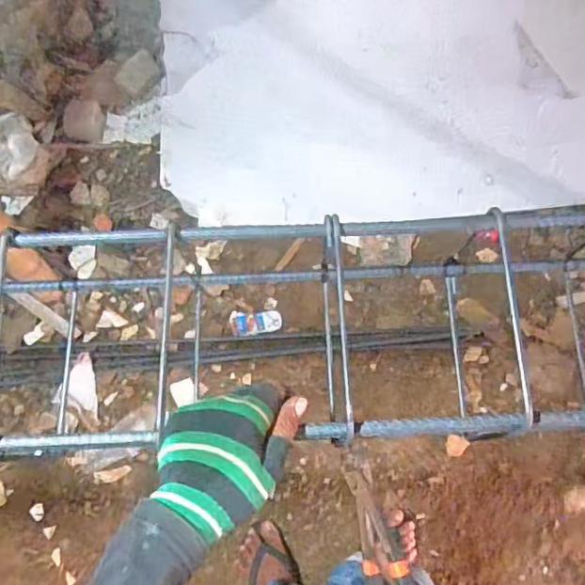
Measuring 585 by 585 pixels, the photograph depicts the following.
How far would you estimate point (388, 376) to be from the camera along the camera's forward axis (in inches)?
56.49

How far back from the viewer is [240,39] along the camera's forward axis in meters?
1.67

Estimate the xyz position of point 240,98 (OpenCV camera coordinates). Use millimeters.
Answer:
(-158, -590, 1652)

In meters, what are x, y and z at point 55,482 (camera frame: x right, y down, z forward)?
(-0.571, 0.455, 1.307)

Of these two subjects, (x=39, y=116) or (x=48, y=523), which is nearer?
(x=48, y=523)

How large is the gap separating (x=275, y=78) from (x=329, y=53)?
0.624 feet

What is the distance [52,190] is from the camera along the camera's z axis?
1556 mm

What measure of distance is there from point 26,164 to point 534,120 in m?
1.60

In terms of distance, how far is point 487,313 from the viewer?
4.624ft

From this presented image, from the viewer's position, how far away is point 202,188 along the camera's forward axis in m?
1.54

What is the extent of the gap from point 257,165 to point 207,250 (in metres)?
0.30

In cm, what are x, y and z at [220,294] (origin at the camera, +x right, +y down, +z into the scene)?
(-19.1, 0.6, 144.7)

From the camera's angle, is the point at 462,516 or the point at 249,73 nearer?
the point at 462,516

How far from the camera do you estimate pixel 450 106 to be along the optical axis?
169.3 centimetres

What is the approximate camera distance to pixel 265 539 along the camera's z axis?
1224 millimetres

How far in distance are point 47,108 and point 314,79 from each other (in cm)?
80.4

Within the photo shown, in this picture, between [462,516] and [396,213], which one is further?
[396,213]

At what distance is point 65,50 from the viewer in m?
1.68

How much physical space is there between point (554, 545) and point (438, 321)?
587 millimetres

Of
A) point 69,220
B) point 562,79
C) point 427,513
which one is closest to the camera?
point 427,513

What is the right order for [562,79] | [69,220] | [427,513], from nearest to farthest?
[427,513] < [69,220] < [562,79]

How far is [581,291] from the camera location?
5.015ft

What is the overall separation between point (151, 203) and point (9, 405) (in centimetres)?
66.5
